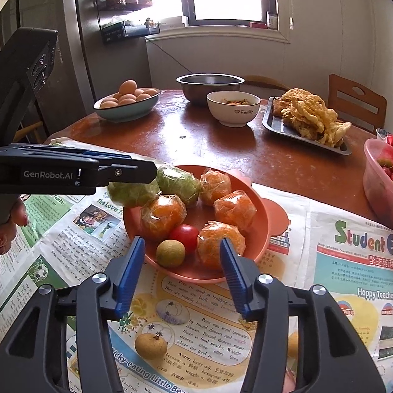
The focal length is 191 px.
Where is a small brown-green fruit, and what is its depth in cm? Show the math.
Position in the image: (171, 253)
Endpoints: (155, 253), (185, 253)
Span in the image = 185 − 155 = 30 px
Physical span ≈ 2.4 cm
Distance from the camera = focal length × physical span / span in the image = 191 × 2.4 / 30 = 15.3 cm
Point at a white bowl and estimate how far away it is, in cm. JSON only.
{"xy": [234, 113], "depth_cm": 32.7}
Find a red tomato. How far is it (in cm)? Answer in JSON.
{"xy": [184, 236], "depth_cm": 16.5}
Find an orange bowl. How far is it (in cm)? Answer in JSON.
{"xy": [262, 214], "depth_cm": 17.8}
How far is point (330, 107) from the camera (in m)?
0.70
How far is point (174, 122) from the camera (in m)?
0.41
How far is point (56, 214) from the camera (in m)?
0.23
